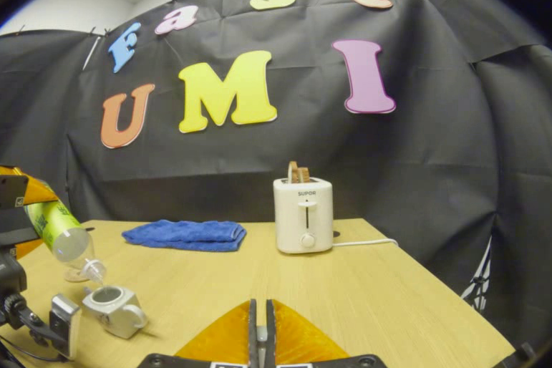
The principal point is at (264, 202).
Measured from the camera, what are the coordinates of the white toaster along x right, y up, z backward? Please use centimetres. (7.3, 0.8, -45.3)
